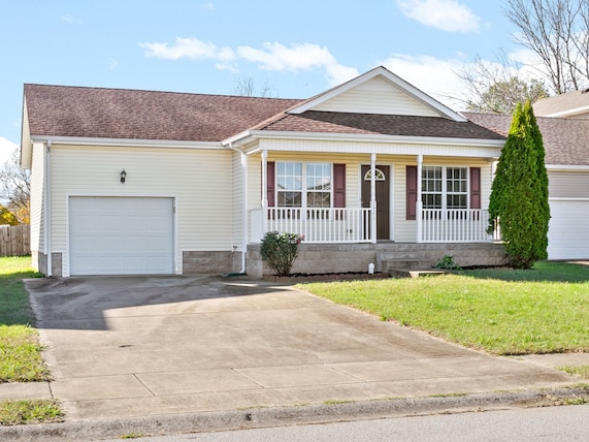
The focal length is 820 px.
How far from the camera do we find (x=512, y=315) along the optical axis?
13.4 meters

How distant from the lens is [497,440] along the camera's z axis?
705 cm

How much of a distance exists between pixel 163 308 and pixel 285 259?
5.35m

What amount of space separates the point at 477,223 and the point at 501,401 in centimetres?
1427

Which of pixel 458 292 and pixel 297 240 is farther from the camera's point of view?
pixel 297 240

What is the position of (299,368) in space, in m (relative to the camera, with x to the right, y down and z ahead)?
(0.06, 1.80, 10.06)

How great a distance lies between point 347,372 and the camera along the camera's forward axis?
9850 mm

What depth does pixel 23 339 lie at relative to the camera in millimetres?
11265

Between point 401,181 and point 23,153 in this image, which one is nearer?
point 401,181

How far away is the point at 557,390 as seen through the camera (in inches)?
351

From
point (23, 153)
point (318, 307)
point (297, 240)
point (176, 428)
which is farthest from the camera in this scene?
point (23, 153)

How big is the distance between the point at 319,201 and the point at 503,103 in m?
28.8

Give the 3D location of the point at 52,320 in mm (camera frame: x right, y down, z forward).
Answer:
(-3987, 1637, 13515)

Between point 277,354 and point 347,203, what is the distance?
1185 cm

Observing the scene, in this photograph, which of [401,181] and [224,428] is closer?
[224,428]

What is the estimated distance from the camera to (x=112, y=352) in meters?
10.9

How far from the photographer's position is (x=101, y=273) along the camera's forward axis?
21775mm

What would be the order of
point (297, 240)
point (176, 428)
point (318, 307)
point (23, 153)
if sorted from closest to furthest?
point (176, 428), point (318, 307), point (297, 240), point (23, 153)

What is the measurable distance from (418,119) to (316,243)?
4953 millimetres

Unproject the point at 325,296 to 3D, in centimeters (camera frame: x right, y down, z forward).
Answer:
(60, 147, 1595)

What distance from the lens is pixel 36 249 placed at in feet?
82.3

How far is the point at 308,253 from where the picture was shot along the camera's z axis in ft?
66.6

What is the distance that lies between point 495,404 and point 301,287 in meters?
9.24
